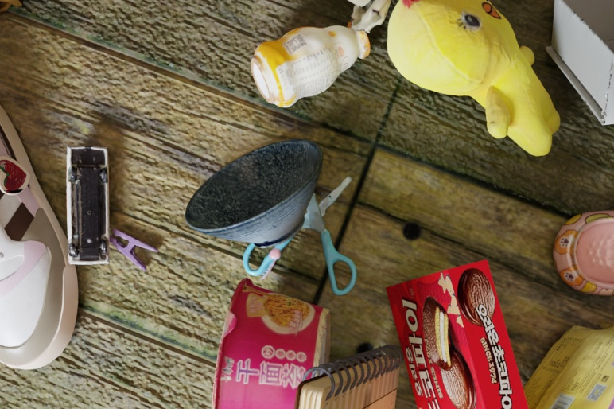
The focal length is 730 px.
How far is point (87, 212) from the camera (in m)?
0.681
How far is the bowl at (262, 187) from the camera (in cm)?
66.6
